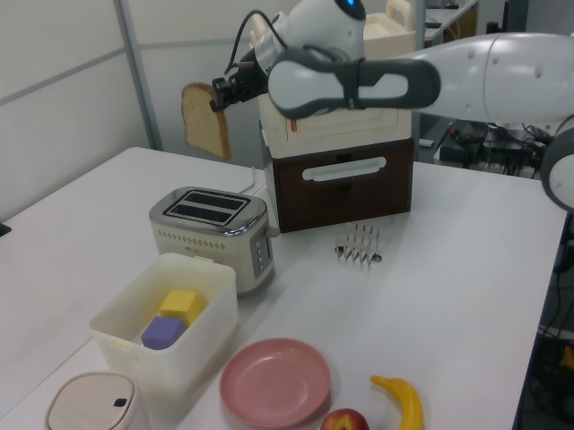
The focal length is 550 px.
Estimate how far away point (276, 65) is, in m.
0.78
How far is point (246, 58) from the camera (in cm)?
93.8
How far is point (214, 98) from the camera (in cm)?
103.8
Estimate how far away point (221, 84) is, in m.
0.96
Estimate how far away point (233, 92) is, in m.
0.99
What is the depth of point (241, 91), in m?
0.98
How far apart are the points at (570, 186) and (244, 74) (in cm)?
55.9
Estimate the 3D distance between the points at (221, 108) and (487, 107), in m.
0.55
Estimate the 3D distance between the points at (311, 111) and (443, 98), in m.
0.18
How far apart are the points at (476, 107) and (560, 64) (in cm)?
10.5
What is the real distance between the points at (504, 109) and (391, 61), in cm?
15.0
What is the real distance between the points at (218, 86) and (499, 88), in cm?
49.1
